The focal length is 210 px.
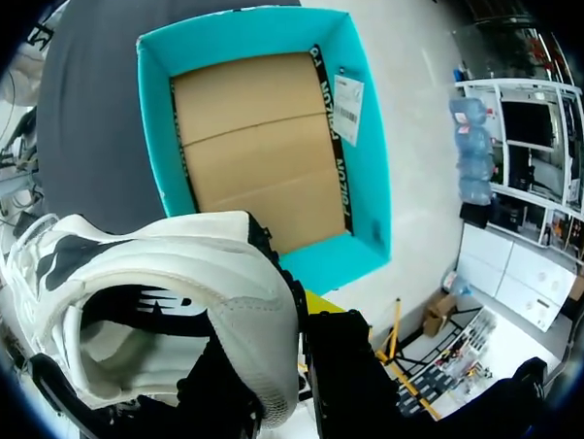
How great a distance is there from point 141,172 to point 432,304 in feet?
10.148

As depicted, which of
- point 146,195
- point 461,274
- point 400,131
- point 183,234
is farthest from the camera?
point 461,274

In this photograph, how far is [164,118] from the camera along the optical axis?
8.50 inches

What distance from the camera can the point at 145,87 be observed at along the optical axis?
14.5 centimetres

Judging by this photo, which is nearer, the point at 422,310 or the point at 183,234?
the point at 183,234

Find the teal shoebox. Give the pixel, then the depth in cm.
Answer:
(367, 193), 32.1 cm

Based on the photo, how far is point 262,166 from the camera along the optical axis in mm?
354

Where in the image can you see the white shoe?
(173, 291)

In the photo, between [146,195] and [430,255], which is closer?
[146,195]

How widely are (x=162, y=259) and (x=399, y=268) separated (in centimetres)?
199.5

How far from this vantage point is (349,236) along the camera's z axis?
414mm

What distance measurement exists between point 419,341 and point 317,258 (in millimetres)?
3003

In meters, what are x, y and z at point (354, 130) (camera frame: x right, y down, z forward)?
(0.099, -0.139, 0.291)

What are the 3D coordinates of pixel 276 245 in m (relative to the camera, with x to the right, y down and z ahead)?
(-0.029, 0.050, 0.401)

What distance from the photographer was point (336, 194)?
410 mm

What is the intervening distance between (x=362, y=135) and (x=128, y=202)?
1.393 feet

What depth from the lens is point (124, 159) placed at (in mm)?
272

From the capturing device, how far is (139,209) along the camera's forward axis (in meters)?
0.307

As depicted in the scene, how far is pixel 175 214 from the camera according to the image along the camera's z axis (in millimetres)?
208
